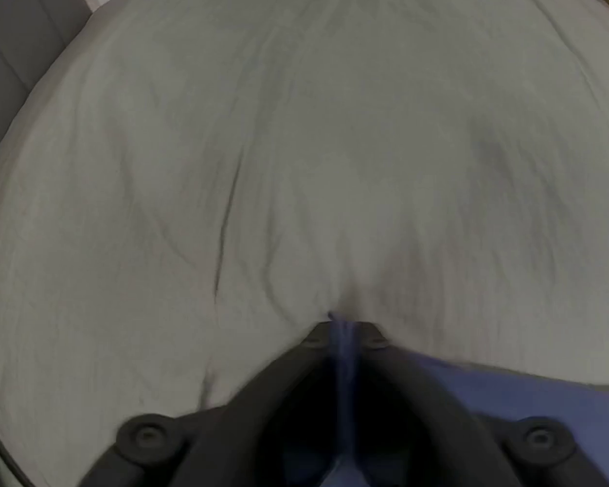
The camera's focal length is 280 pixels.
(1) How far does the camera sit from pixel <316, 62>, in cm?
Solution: The camera is 16.8 centimeters from pixel <316, 62>.
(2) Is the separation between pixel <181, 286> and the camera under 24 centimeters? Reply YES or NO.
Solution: YES.
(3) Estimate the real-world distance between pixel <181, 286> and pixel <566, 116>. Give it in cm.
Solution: Looks like 28.2 centimeters.
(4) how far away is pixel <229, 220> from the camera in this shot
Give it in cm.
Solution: It's 13.8 centimeters away.
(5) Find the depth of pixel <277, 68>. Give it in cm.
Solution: About 17.1 centimeters.
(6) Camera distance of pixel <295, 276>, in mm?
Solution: It's 125 millimeters away.
